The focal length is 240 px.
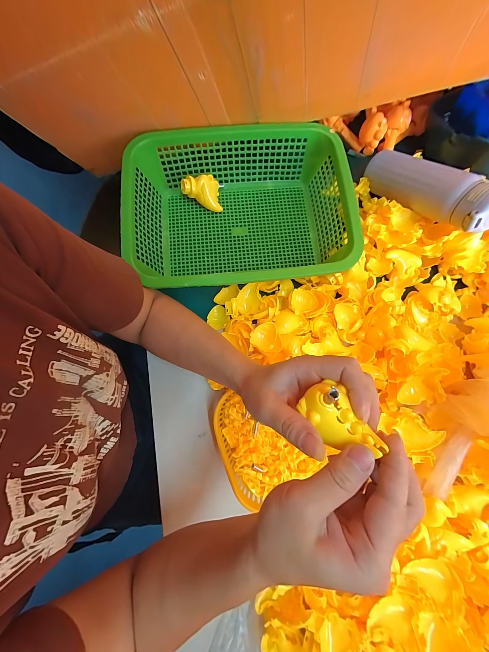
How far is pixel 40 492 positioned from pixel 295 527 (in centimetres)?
21.2

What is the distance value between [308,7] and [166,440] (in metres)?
0.593

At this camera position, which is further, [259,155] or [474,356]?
[259,155]

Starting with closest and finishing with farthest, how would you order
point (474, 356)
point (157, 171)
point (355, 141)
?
point (474, 356) → point (157, 171) → point (355, 141)

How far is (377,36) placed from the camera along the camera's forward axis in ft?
0.970

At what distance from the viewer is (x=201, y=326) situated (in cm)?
32.4

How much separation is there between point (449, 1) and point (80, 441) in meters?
0.613

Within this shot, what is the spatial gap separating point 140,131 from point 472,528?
2.387 feet

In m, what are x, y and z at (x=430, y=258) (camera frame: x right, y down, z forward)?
(0.321, -0.116, 0.420)

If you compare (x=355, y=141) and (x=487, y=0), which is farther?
(x=355, y=141)

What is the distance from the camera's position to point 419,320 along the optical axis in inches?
15.94

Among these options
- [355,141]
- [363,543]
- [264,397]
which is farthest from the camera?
[355,141]

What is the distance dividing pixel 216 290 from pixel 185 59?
0.289m

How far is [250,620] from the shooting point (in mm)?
330

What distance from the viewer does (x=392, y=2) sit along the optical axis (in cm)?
26.1

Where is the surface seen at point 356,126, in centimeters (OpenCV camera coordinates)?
(23.1, -41.0, 49.8)

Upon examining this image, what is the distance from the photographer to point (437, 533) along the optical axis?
0.321 m

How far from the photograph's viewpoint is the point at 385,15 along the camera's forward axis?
0.272 meters

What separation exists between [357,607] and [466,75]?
715 millimetres

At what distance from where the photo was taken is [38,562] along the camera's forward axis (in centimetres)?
19.4

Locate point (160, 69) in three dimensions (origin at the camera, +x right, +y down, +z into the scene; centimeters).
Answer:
(-10.4, -31.6, 30.0)

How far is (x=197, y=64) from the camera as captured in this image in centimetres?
29.8

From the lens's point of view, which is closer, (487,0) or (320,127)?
(487,0)
